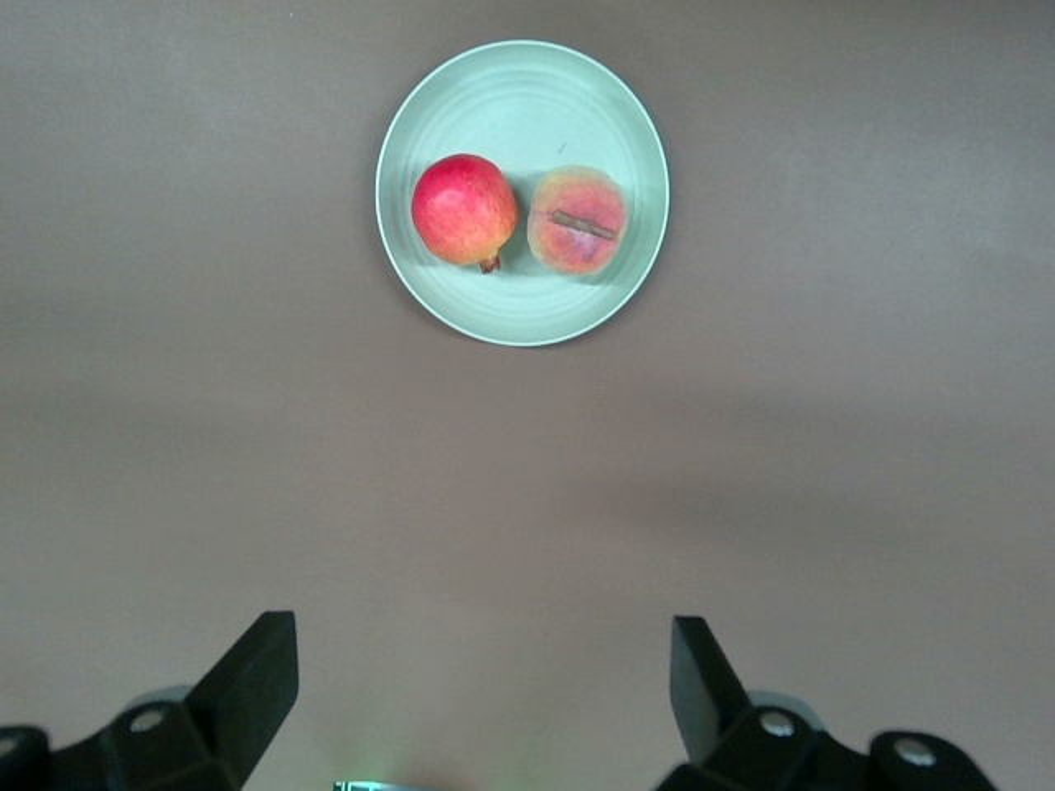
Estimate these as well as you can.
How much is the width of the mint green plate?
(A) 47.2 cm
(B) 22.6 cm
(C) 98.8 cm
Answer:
B
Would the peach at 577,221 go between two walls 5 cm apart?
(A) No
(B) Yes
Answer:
A
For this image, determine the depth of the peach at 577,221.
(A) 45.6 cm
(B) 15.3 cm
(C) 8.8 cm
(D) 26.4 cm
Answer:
A
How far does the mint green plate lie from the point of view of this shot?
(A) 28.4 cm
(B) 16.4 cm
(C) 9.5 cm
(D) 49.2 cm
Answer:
D
